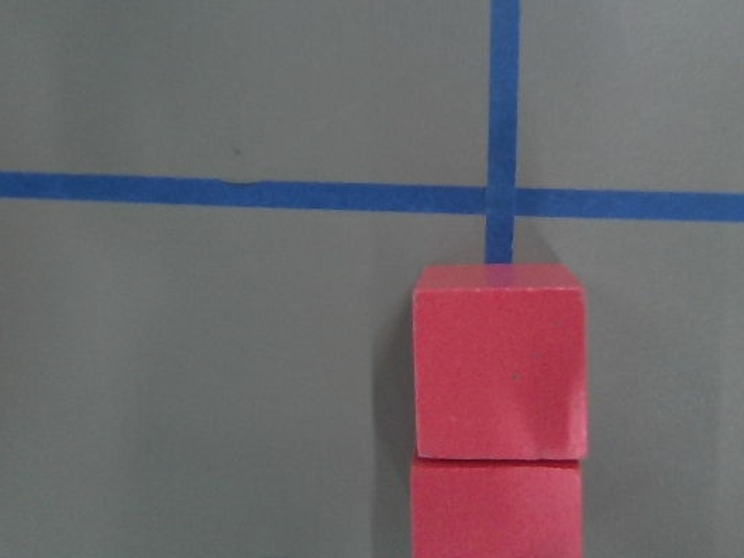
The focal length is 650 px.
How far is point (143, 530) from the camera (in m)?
0.257
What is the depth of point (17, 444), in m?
0.259
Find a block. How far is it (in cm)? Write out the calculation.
Pixel: (499, 330)
Opposite edges: (415, 364), (585, 361)
Size in pixels = √((585 - 415)² + (364 - 361)²) = 170 px
Actual size ≈ 4.9 cm
Distance = focal length · actual size / size in pixels = 650 · 4.9 / 170 = 18.7 cm
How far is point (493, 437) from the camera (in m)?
0.188
